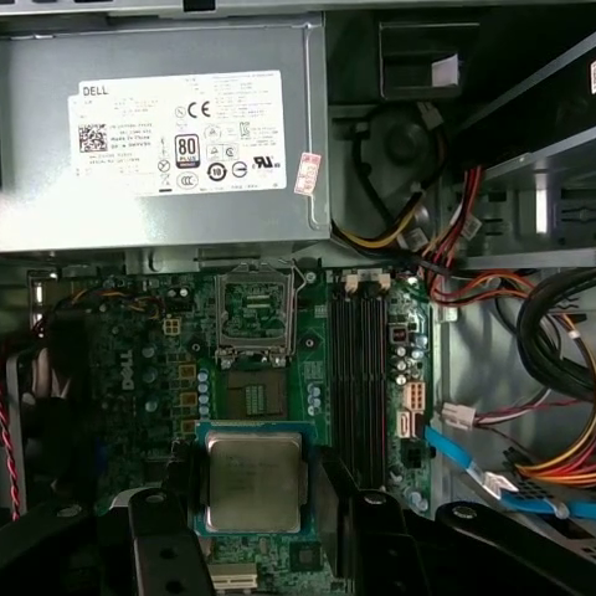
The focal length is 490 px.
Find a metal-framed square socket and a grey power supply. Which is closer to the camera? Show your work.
Metal-framed square socket: pixel (253, 302), depth ≈ 32.5 cm
Grey power supply: pixel (152, 137), depth ≈ 17.9 cm
Depths: 17.9 < 32.5
Closer: grey power supply
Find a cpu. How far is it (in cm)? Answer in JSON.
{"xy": [252, 482], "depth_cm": 15.5}
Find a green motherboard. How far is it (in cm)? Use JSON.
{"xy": [139, 373], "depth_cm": 32.7}
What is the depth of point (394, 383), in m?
0.327
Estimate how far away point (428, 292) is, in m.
0.303
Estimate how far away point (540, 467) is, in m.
0.288
